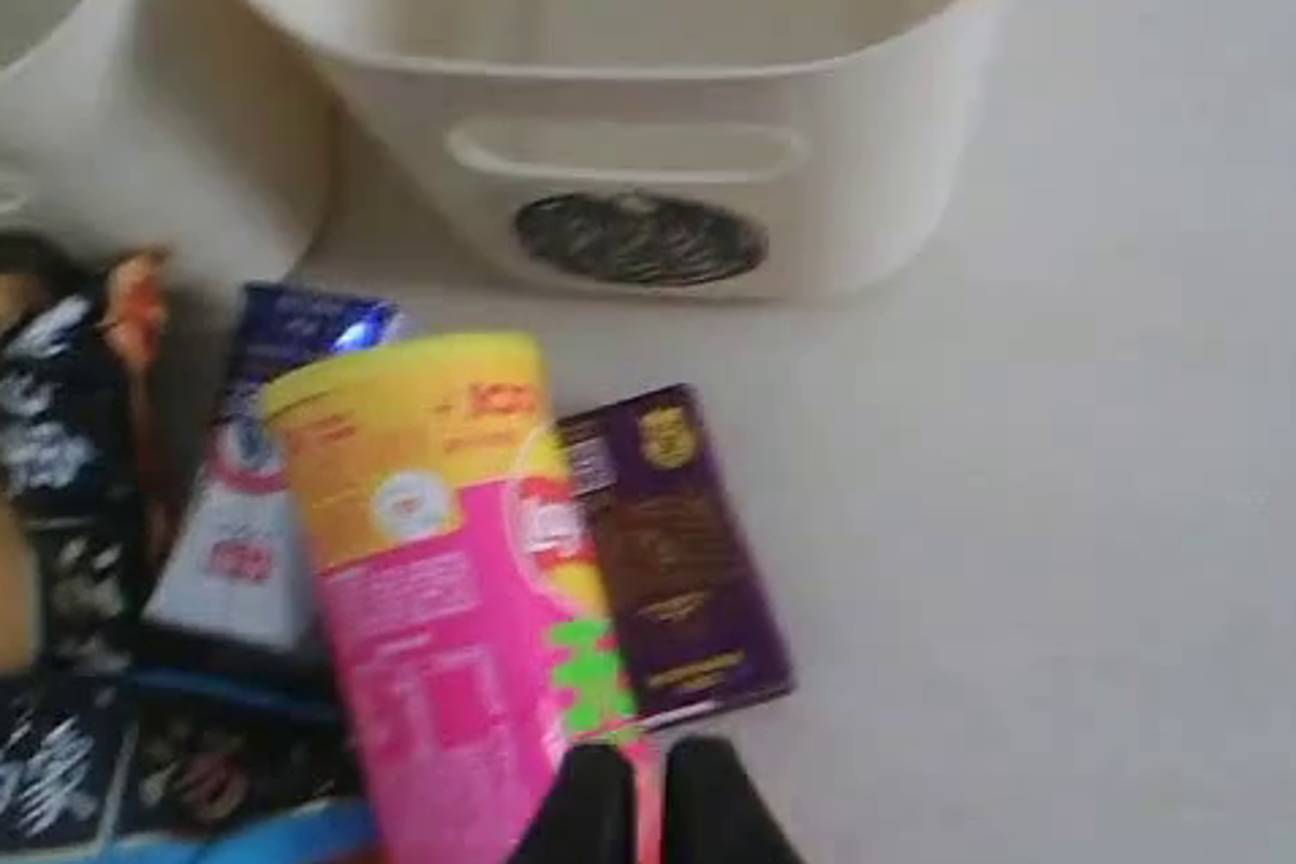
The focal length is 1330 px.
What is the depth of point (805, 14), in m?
0.429
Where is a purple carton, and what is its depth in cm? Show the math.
Location: (677, 550)
Endpoints: (631, 397), (721, 713)
Size in pixels = sqrt((721 - 631)^2 + (713 - 397)^2) = 329 px
Actual size ≈ 9.0 cm
Depth = focal length * actual size / size in pixels = 1330 * 9.0 / 329 = 36.4 cm
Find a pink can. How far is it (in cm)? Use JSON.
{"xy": [446, 669], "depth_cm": 29.9}
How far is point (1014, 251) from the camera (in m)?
0.402
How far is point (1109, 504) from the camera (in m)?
0.375
